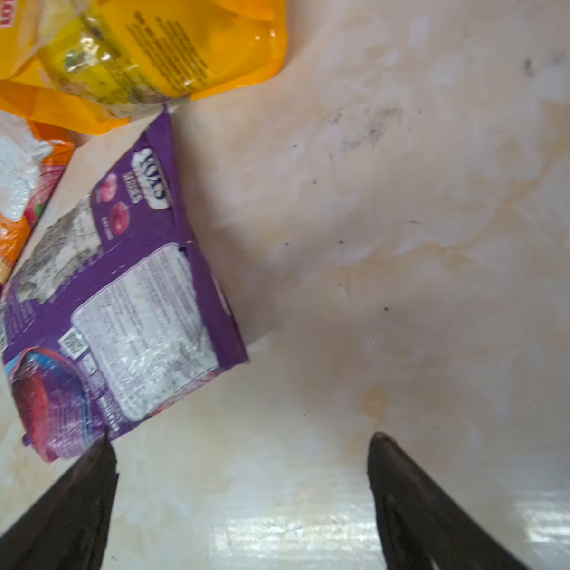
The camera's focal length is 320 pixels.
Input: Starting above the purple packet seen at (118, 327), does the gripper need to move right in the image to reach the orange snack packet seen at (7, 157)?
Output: no
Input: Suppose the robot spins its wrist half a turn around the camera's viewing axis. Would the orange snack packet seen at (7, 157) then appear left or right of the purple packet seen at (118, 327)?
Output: right
